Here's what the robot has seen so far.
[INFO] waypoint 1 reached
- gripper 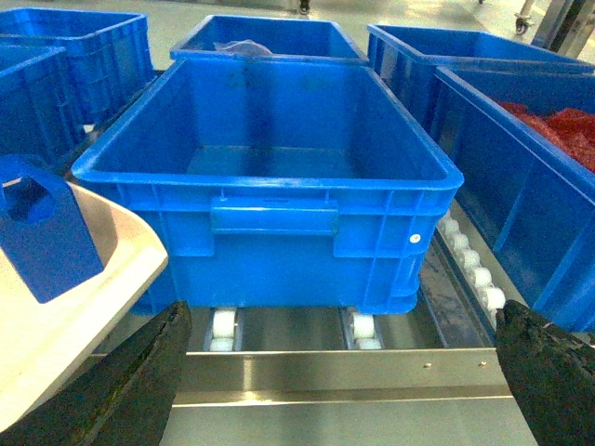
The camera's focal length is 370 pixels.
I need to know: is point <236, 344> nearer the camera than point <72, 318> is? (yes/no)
No
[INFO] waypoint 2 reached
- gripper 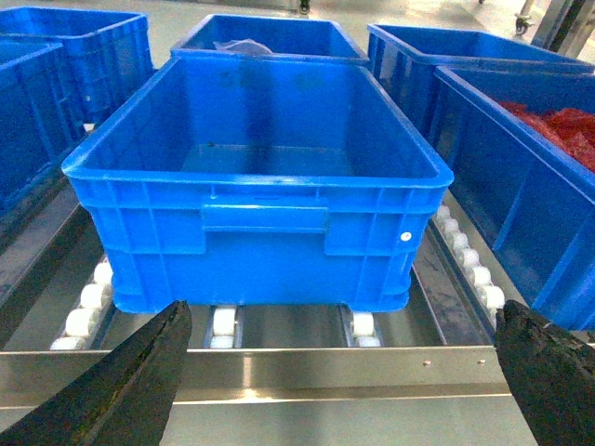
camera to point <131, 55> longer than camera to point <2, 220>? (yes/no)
Yes
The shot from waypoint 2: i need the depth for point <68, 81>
~0.65m
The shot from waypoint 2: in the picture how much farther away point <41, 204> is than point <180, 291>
~0.16m
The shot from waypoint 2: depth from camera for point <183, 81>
~0.62m
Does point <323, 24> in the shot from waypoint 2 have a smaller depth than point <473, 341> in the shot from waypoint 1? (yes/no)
No
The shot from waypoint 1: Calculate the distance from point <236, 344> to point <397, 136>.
~0.30m
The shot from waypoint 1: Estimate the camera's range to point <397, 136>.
~0.45m
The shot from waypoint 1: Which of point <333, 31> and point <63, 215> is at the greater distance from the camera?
Point <333, 31>
